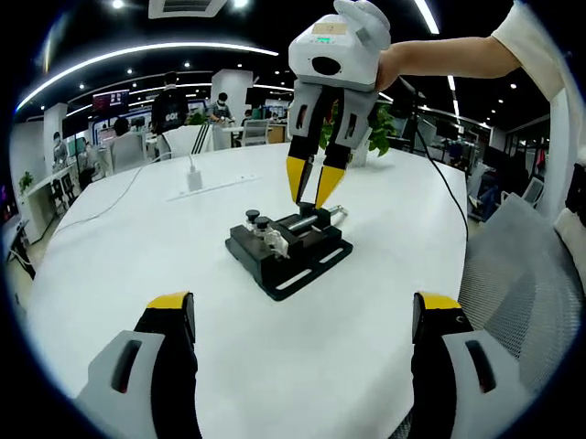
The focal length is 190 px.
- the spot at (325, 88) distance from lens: 0.157 meters.
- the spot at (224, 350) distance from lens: 0.135 meters.
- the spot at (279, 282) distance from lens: 0.218 meters.
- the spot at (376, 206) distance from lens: 0.442 meters.
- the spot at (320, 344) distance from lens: 0.151 meters.
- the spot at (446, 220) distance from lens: 0.394 meters.
